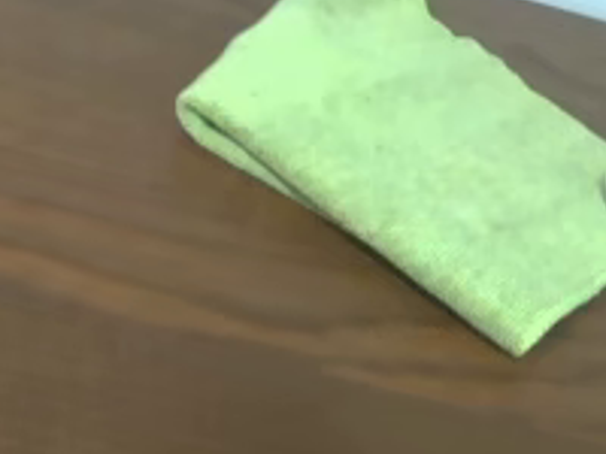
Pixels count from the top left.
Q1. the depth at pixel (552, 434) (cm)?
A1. roughly 34.7 centimetres

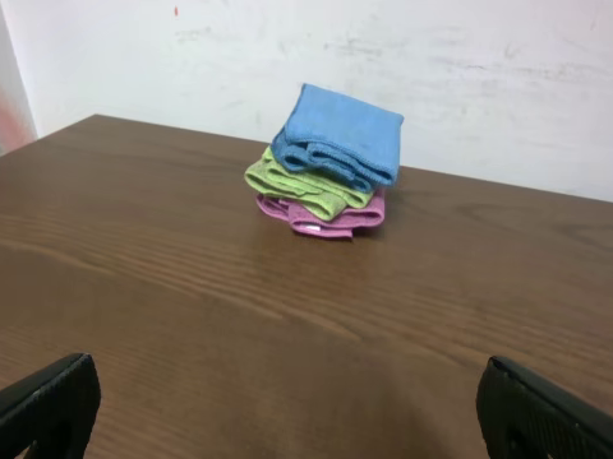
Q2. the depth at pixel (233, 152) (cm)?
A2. roughly 61.5 centimetres

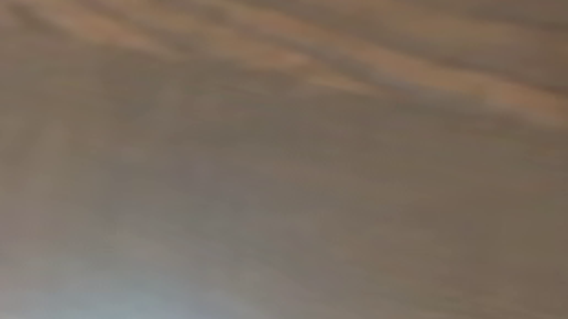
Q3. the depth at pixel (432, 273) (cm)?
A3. roughly 31.6 centimetres

